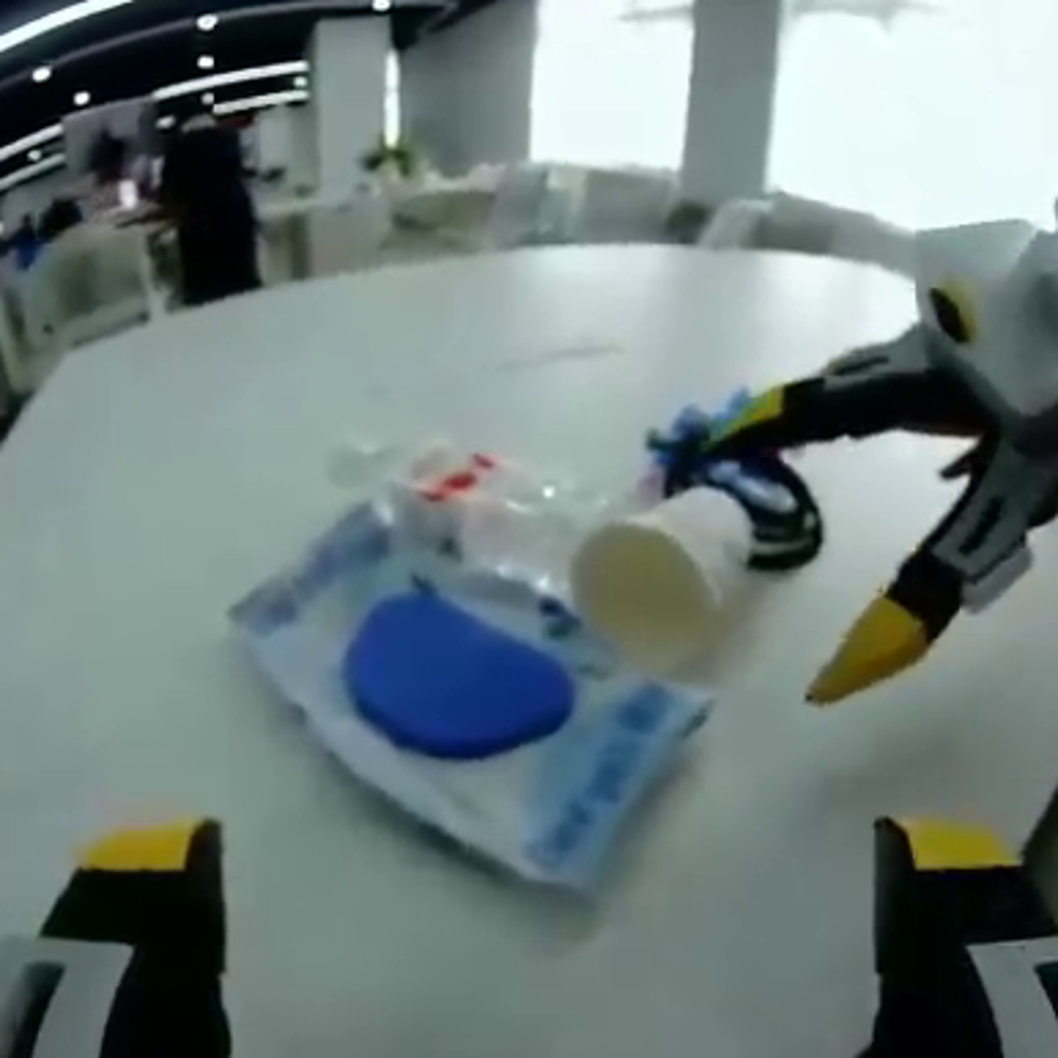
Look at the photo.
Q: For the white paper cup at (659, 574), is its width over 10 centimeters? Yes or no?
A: No
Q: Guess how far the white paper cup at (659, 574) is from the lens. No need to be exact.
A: About 24 centimeters.
